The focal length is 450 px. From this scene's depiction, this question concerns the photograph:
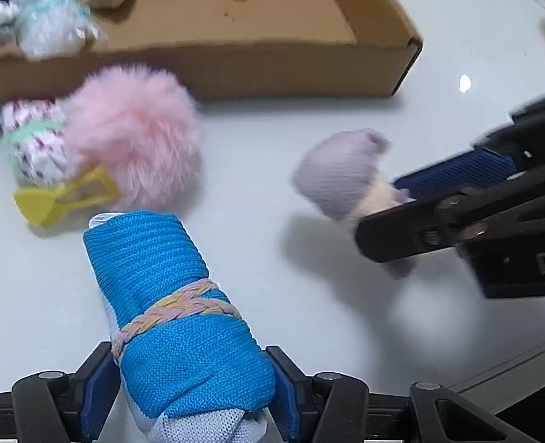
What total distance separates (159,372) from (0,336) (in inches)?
3.40

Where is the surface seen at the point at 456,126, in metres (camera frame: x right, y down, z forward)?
(0.116, -0.060, 0.262)

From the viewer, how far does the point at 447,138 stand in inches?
9.98

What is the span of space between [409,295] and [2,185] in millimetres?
196

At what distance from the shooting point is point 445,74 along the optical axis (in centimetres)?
28.7

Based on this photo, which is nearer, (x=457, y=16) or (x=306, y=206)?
(x=306, y=206)

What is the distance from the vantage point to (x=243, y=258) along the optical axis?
189 mm

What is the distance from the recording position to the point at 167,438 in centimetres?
10.9

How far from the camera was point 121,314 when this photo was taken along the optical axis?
136mm

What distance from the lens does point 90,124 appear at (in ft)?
0.53

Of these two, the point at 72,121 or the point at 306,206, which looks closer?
the point at 72,121

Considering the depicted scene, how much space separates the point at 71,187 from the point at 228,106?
0.10 metres

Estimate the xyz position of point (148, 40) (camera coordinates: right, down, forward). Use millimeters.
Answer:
(-67, -104, 237)

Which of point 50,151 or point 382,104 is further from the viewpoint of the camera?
point 382,104

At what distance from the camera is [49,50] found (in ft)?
0.65

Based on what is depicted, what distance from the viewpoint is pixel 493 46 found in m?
0.33

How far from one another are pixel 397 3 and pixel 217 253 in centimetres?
17.9

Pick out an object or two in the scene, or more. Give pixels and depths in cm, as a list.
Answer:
- blue knit roll (176,301): 13.3 cm
